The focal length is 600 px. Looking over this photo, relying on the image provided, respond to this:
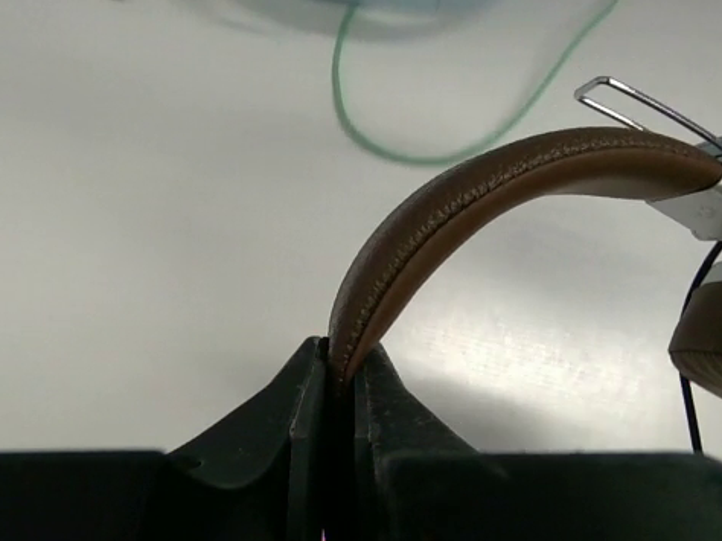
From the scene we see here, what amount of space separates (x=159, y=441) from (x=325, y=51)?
24.2 cm

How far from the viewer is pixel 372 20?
0.375m

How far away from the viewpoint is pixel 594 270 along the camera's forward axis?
33.1cm

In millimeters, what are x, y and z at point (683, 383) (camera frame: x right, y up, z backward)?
(171, -60, -311)

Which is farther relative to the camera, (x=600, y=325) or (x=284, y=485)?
(x=600, y=325)

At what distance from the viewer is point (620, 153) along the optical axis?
0.131 m

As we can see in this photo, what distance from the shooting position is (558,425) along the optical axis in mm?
302

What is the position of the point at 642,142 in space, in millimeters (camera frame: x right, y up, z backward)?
(63, 29, -133)

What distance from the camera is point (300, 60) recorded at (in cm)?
36.3

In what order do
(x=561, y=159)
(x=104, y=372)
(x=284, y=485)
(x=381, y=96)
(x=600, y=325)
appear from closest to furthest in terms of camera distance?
(x=284, y=485), (x=561, y=159), (x=104, y=372), (x=600, y=325), (x=381, y=96)

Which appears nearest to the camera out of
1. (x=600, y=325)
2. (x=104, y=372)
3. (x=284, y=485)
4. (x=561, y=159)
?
(x=284, y=485)

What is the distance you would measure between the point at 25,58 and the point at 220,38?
0.113m

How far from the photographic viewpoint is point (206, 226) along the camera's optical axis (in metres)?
0.325

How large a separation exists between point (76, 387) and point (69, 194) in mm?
106

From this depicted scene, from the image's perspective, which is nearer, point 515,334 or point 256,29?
point 515,334

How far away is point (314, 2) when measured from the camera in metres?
0.377

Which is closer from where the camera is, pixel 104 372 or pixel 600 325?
pixel 104 372

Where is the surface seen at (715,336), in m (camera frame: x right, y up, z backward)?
(0.095, -0.018, -0.158)

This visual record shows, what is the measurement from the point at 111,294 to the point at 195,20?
0.580 feet

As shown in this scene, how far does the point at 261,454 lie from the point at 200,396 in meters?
0.233

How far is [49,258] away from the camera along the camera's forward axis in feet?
1.031

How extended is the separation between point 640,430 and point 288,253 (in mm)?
207

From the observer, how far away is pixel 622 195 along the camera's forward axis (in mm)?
144
